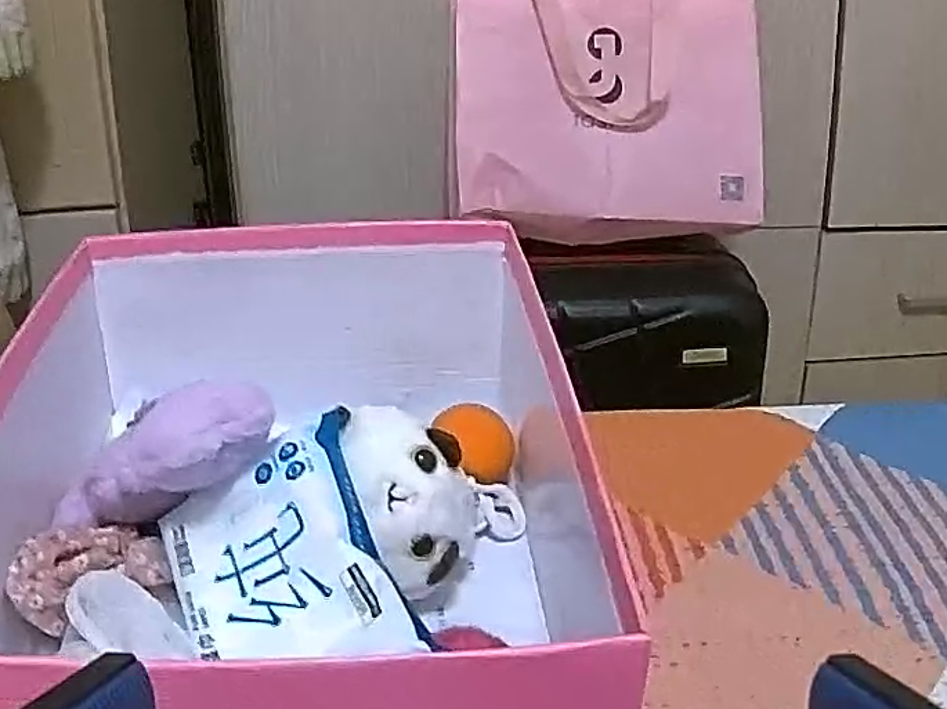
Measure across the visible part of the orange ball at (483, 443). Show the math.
Actual size ~ 4.0 cm
Edge pixels: (456, 405), (508, 478)
Size in pixels = sqrt((508 - 456)**2 + (478 - 405)**2) = 90 px
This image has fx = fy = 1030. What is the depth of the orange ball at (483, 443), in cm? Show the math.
Distance from the camera = focal length * actual size / size in pixels = 1030 * 4.0 / 90 = 45.8 cm
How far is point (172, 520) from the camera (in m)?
0.37
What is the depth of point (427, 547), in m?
0.38
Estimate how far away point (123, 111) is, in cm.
120.4
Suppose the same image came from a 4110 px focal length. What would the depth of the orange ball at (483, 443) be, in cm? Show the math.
Distance from the camera = focal length * actual size / size in pixels = 4110 * 4.0 / 90 = 182.7 cm
